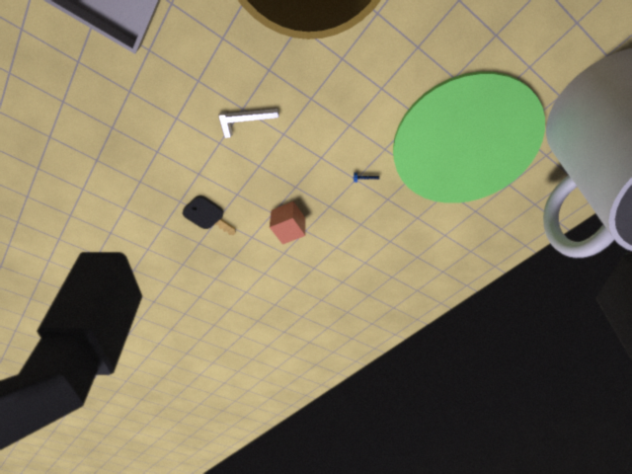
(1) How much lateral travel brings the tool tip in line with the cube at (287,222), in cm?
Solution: Taken left-right from the claw, the cube at (287,222) is located 3.3 cm to the left.
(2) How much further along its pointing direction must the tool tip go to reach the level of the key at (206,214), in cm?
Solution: Ignoring sideways offset, the key at (206,214) is ahead of the fingertips along the gripper's pointing direction by 21.2 cm.
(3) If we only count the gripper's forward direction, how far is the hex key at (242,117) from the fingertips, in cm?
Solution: Ignoring sideways offset, the hex key at (242,117) is ahead of the fingertips along the gripper's pointing direction by 21.0 cm.
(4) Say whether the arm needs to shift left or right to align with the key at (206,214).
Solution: Relative to my fingers, the key at (206,214) is on my left.
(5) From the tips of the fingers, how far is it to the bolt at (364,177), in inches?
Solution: The gap between the jaw tips and the bolt at (364,177) is about 9.8 in.
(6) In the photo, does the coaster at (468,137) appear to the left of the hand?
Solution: no
